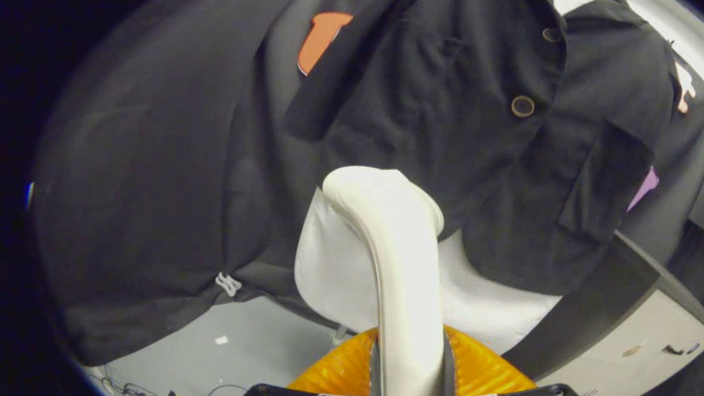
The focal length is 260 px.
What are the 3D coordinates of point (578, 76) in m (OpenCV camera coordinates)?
(0.216, -0.162, 0.170)

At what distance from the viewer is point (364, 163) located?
260mm

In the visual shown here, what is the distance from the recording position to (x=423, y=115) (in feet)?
0.770

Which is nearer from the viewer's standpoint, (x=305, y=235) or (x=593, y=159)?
(x=593, y=159)

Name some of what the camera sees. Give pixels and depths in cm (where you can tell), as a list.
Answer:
- pale cabinet (636, 342)
- white garment steamer (398, 253)
- black shirt (458, 91): 22.1 cm

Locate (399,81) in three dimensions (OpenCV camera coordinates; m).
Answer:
(0.039, -0.134, 0.237)

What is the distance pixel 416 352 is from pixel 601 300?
0.280 m

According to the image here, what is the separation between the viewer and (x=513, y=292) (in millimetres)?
228

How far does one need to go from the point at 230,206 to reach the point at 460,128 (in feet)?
3.326

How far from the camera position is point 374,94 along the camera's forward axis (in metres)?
0.248

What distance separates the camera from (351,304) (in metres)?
0.295

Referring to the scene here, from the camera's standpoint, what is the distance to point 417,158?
0.240 meters

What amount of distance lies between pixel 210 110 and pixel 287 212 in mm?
565

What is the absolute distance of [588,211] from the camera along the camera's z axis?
0.191 m

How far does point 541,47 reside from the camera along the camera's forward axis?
0.179 m

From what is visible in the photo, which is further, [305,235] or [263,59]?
[263,59]

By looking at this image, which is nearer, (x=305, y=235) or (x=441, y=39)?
(x=441, y=39)

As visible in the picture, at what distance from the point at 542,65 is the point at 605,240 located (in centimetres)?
23.4
